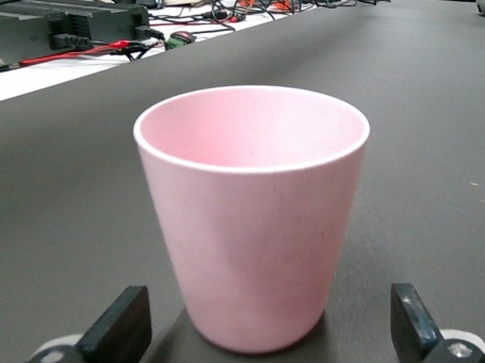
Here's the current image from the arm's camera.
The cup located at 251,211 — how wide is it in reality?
About 65 mm across.

